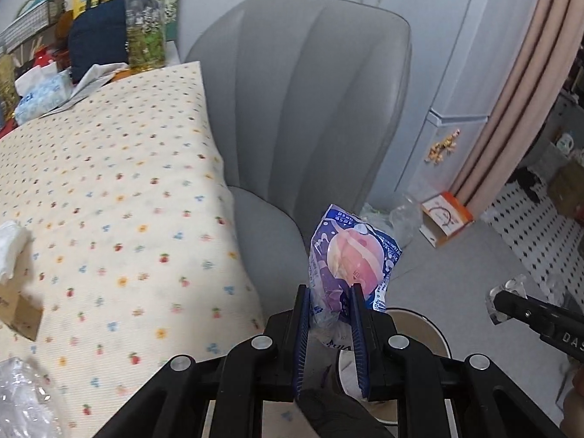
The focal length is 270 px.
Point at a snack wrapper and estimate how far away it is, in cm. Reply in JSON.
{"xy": [348, 253], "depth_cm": 13.3}
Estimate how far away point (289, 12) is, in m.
0.397
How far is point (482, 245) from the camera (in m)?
1.258
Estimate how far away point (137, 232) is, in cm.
16.8
